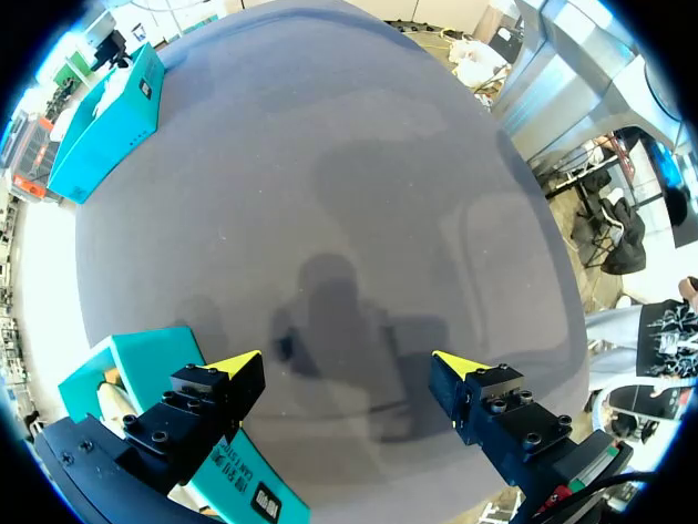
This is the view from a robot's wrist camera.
1. From the camera's point of view, which is nearer: the spot at pixel (277, 135) or the spot at pixel (263, 430)?
the spot at pixel (263, 430)
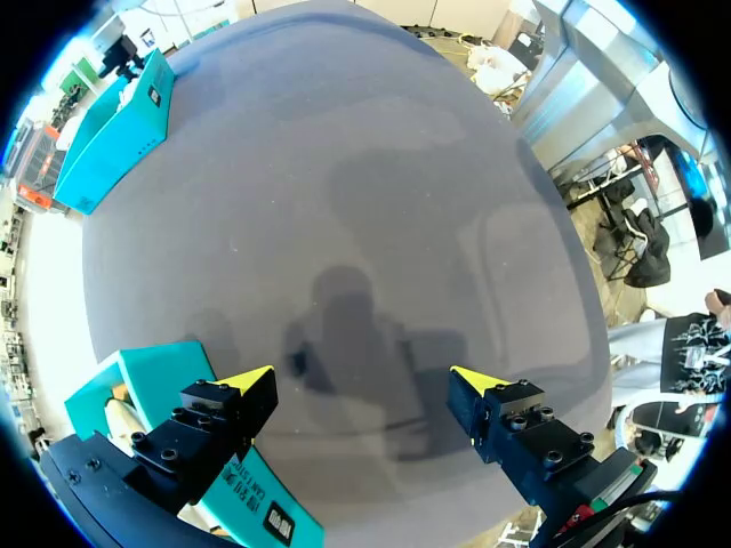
2. From the camera's point of view, which is nearer: the spot at pixel (559, 226) or the spot at pixel (370, 402)?
the spot at pixel (370, 402)
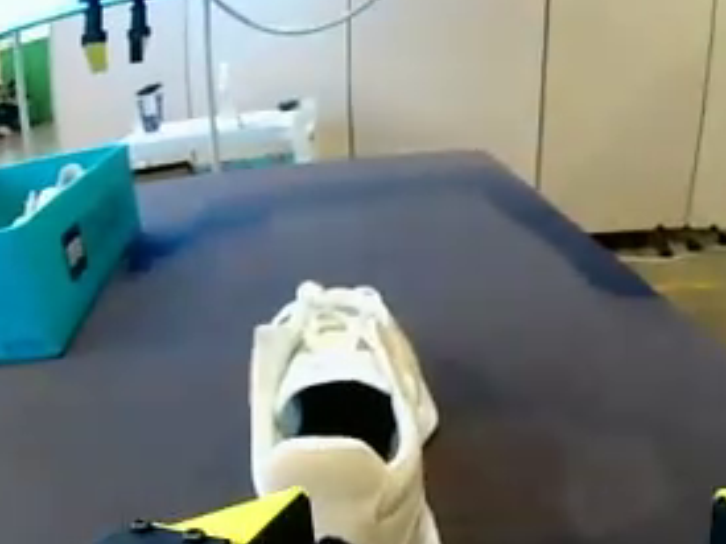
3. From the camera's point of view, which is nearer: the spot at pixel (360, 540) or the spot at pixel (579, 434)?
the spot at pixel (360, 540)
